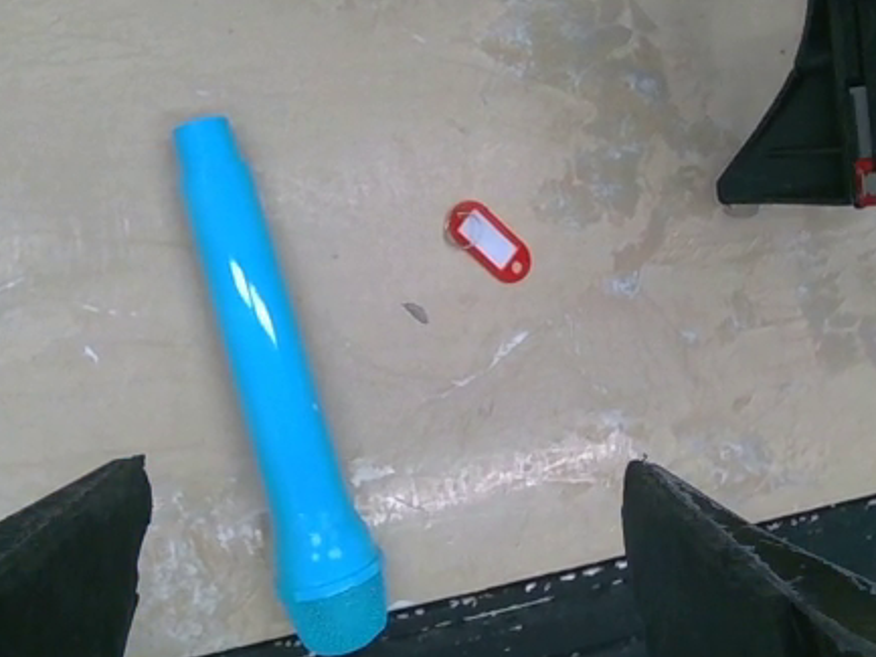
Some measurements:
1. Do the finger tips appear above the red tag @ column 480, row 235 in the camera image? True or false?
False.
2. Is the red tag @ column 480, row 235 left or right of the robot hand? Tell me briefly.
From the hand's current position, the red tag @ column 480, row 235 is to the right.
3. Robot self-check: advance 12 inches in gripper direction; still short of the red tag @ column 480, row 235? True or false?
False
